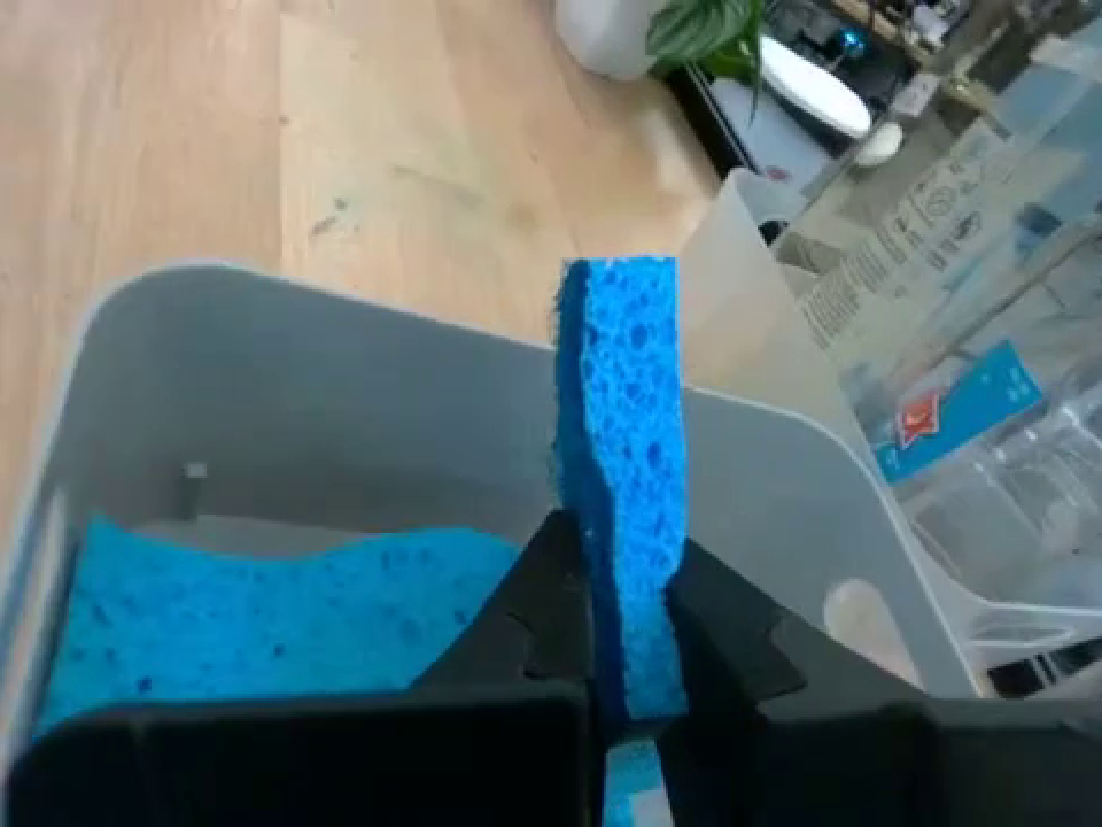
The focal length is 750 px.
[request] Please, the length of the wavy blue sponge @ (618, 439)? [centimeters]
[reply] approximately 5.7 cm
